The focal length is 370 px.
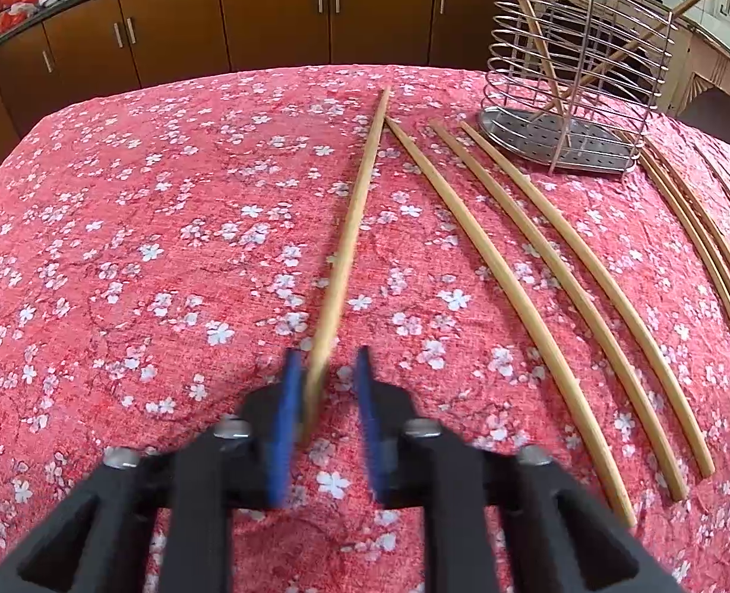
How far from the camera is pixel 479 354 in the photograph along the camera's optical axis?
134mm

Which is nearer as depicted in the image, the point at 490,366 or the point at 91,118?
the point at 490,366

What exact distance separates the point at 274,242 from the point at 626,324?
0.173 metres

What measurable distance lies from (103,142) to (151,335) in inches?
7.53

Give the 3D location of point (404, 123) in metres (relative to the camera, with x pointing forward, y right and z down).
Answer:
(0.226, 0.029, -0.115)

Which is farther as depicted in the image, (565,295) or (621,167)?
(621,167)

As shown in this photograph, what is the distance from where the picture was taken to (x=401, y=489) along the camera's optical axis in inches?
2.57

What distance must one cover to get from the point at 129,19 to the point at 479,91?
1292 millimetres

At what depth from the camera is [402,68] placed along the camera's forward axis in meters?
0.288

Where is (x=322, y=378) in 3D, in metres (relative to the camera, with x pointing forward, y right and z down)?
(0.125, -0.014, 0.028)

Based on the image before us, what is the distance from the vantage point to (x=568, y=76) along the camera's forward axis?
0.891 meters

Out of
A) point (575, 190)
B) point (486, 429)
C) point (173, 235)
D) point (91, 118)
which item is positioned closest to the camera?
point (486, 429)

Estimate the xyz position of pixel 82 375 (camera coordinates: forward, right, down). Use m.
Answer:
(0.113, -0.113, 0.035)

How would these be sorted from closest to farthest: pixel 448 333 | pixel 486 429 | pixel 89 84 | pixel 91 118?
pixel 486 429
pixel 448 333
pixel 91 118
pixel 89 84

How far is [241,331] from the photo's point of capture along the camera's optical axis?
0.133 m

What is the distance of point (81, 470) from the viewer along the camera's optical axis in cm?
9.3

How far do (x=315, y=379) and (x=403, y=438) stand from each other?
0.055 m

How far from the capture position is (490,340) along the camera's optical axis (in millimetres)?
138

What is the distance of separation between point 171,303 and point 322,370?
0.070m

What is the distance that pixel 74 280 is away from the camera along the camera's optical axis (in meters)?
0.139

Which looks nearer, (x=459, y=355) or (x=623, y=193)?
(x=459, y=355)

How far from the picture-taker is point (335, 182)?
7.34 inches

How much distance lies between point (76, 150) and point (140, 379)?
21.6 centimetres
